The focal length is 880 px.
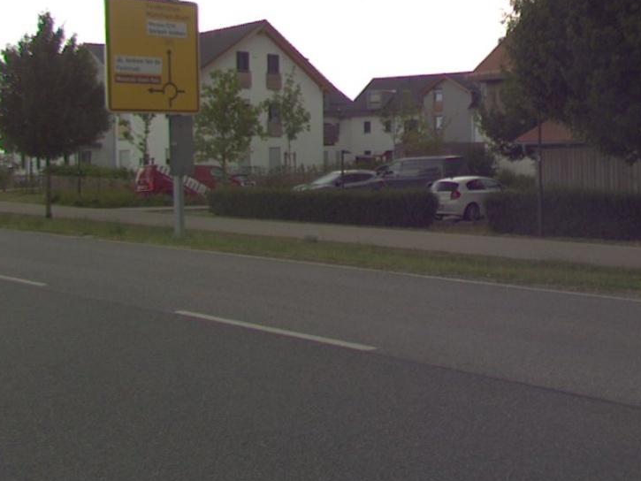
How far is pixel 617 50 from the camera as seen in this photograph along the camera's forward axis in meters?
12.0

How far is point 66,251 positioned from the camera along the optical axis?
55.0 ft

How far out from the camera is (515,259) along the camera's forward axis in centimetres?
1849

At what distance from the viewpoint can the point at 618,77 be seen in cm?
1204

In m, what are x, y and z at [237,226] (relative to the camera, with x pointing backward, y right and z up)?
(-30.05, -2.63, 0.47)

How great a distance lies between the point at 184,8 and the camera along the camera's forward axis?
22.8 m

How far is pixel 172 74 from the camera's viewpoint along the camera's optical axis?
2269 cm

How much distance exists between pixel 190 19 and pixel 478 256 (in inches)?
383

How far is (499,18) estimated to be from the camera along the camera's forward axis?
14016 millimetres

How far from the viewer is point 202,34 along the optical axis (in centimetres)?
2290

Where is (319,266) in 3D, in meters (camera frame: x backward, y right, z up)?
(-14.32, 0.03, -0.39)

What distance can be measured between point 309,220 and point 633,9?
19.1 m

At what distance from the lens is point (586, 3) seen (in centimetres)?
1232

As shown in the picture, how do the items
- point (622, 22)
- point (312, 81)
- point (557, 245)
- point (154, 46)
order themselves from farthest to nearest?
point (312, 81)
point (154, 46)
point (557, 245)
point (622, 22)

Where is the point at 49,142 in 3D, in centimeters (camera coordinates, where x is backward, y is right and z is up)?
(-3110, -889, 326)

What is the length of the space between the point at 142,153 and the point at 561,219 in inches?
1145

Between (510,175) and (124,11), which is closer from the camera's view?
(124,11)

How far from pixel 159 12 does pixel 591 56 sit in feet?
43.3

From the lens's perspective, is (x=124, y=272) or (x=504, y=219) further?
(x=504, y=219)

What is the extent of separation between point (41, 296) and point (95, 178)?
141ft

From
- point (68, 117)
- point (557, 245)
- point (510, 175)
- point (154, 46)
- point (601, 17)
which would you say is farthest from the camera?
point (510, 175)

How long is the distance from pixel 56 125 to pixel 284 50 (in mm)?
26598

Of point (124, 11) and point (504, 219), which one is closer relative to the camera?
point (124, 11)
